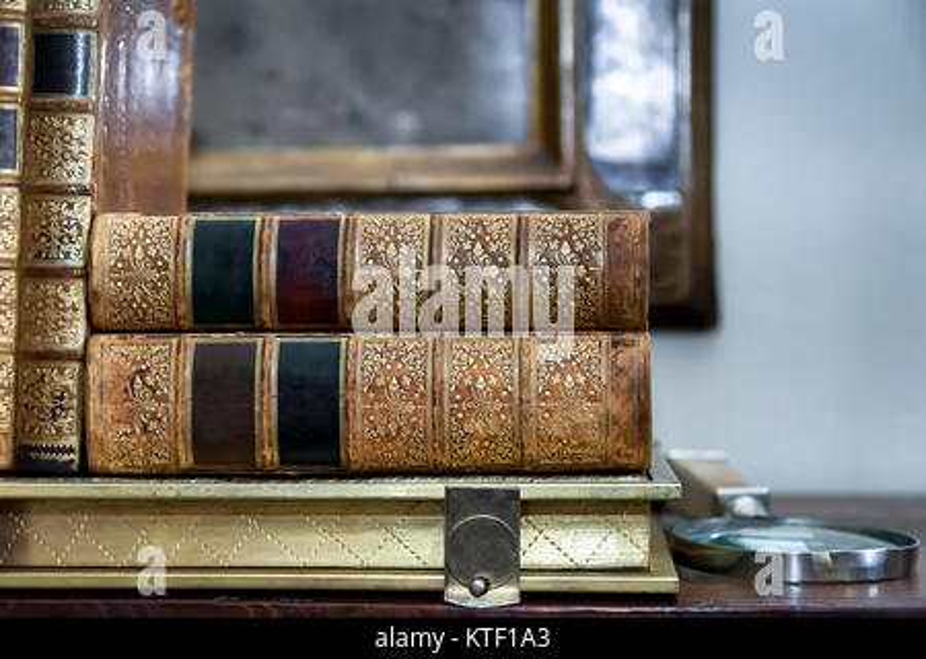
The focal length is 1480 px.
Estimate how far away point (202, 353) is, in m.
0.52
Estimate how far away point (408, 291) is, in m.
0.52
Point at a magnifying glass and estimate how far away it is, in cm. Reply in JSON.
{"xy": [772, 532], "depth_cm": 59.0}
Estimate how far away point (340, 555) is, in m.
0.51
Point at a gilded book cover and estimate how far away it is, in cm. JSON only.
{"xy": [367, 404], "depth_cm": 51.2}
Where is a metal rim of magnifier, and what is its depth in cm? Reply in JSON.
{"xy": [797, 561], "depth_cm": 52.0}
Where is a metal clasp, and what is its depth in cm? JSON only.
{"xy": [482, 546], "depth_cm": 50.3}
